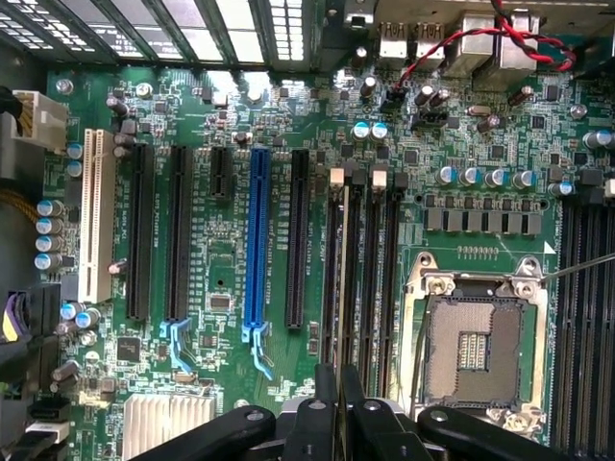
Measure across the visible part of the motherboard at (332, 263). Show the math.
True span ≈ 27.1 cm
Opposite edges: (37, 263), (557, 263)
Apparent span = 557 - 37 = 520 px
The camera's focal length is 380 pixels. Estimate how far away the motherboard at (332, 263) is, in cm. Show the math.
Depth = focal length × true span / apparent span = 380 × 27.1 / 520 = 19.8 cm
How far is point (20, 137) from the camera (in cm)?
17.5
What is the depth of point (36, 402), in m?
0.197
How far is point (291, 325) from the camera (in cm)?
19.2
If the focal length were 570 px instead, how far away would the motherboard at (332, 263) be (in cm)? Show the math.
Depth = focal length × true span / apparent span = 570 × 27.1 / 520 = 29.7 cm
